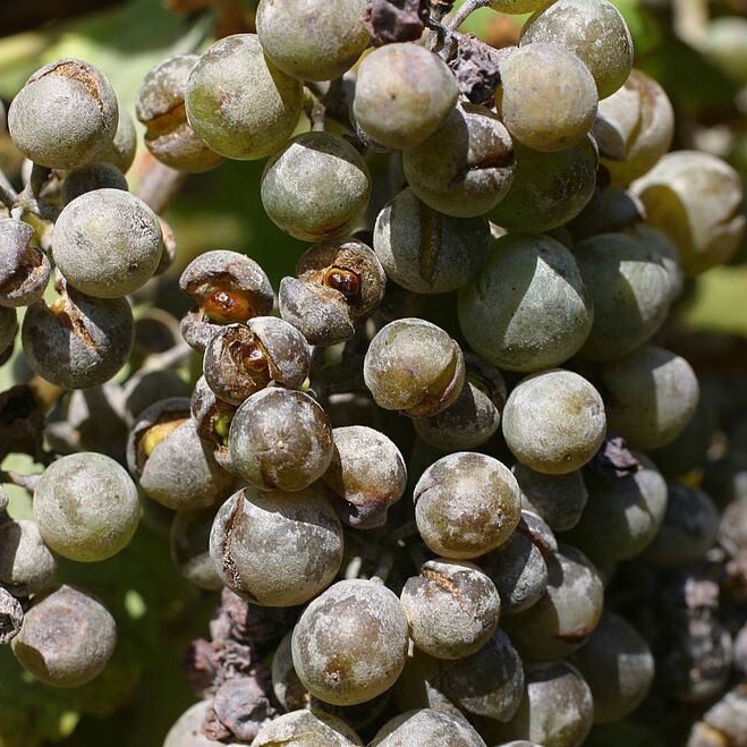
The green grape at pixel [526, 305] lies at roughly 18.0 centimetres from the camera.
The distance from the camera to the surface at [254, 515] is 17.5 centimetres.
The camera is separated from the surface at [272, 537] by 17.3 centimetres.
